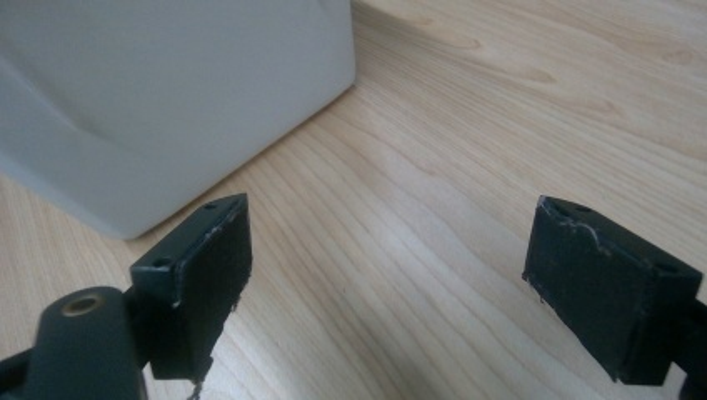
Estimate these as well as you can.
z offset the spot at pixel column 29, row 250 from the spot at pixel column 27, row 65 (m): 0.072
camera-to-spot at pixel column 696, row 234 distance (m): 0.143
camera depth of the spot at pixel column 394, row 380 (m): 0.127
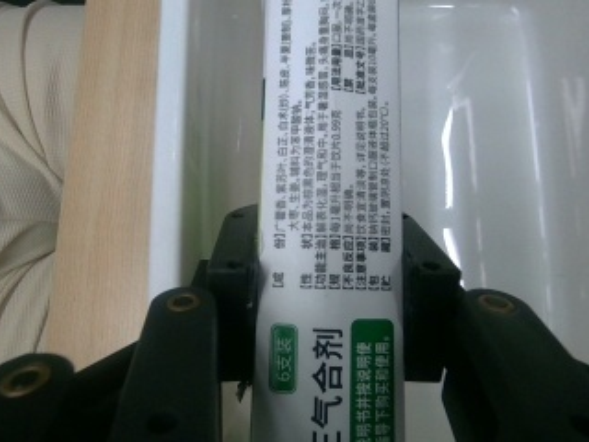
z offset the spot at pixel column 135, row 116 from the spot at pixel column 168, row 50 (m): 0.133
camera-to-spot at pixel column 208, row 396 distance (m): 0.052
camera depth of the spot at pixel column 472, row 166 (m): 0.228
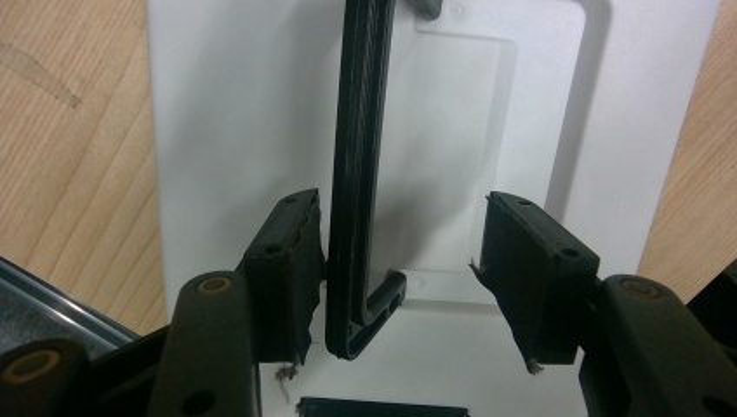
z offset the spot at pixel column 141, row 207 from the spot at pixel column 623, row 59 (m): 0.036
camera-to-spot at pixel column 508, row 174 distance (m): 0.134
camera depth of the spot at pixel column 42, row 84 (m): 0.146
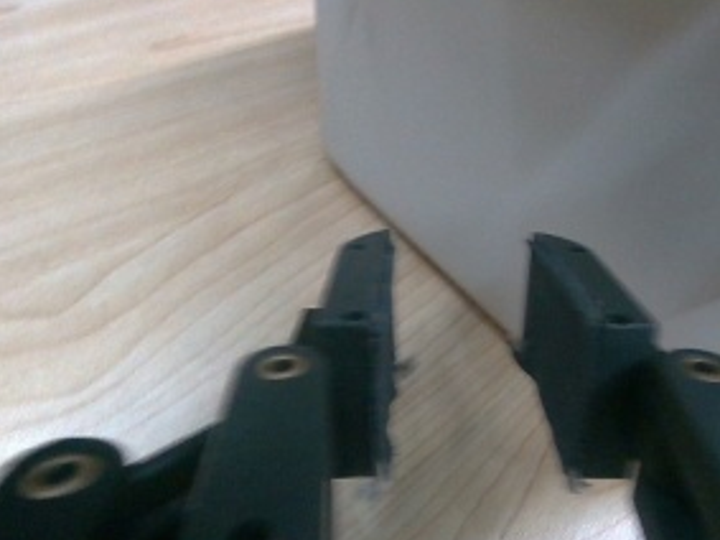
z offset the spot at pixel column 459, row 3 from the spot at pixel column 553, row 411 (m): 0.023
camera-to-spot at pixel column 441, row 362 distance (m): 0.150
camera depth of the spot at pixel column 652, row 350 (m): 0.073
